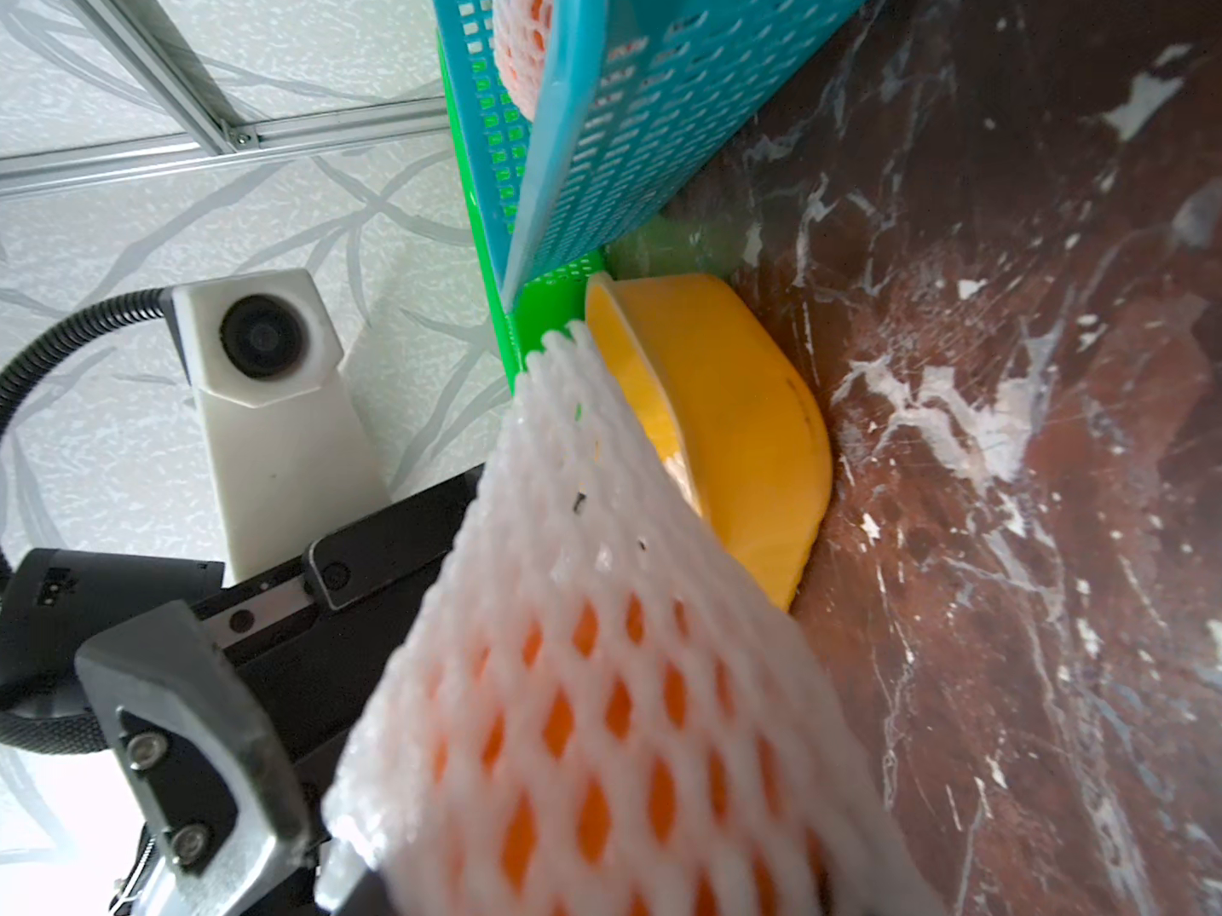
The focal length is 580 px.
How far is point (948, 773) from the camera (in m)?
0.208
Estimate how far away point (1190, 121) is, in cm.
10.2
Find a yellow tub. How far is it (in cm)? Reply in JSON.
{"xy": [717, 395], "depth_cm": 21.7}
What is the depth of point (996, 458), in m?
0.157
